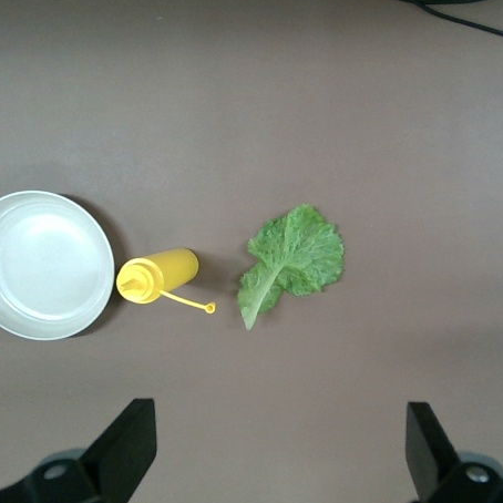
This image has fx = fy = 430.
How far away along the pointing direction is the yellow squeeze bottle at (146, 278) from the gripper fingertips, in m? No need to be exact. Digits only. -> 0.27
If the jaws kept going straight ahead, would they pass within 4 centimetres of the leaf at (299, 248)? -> Yes
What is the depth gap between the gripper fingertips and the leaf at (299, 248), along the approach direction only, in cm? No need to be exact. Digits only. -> 40
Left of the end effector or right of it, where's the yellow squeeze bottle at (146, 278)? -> left
